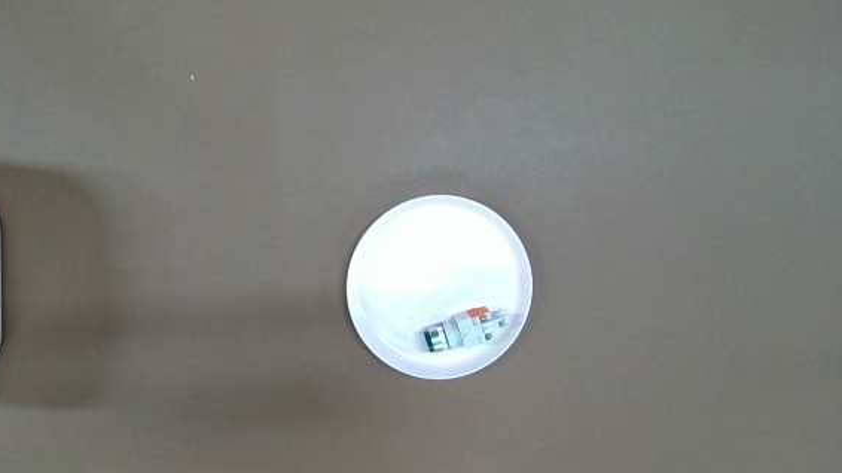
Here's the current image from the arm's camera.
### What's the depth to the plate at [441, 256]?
~584 millimeters

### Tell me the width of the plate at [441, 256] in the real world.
~186 millimeters

